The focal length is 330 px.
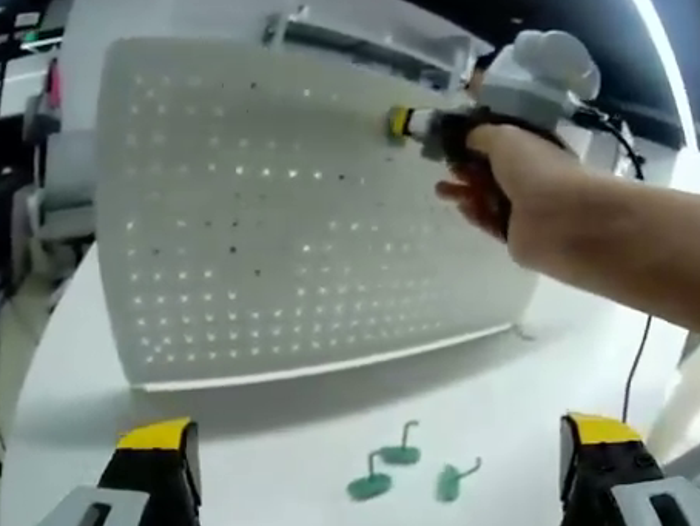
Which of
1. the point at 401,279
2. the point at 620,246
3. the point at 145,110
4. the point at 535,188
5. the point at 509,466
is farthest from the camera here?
the point at 401,279

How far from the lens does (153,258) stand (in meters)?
0.27

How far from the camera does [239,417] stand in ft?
1.09

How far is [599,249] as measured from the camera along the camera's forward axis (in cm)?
12.0

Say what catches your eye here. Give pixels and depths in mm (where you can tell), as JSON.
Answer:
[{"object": "white perforated mounting plate", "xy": [278, 218], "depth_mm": 315}, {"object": "black cable", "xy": [637, 355]}]

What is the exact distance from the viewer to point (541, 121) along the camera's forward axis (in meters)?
0.16

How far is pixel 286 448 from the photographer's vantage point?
1.002 ft

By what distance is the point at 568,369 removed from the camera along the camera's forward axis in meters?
0.50

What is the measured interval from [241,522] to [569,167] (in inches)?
14.15

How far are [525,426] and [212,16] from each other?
3.00 meters

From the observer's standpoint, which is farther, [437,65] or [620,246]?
[437,65]

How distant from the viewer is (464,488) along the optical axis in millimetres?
275

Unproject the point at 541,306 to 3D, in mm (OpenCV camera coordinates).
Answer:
(503, 113, 754)

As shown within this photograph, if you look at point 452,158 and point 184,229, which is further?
point 184,229

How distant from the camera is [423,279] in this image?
1.445ft

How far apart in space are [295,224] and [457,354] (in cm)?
35.5

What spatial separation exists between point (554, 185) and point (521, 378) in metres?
0.44

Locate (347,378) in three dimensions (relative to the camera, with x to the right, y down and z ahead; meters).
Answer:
(-0.005, 0.156, 0.425)
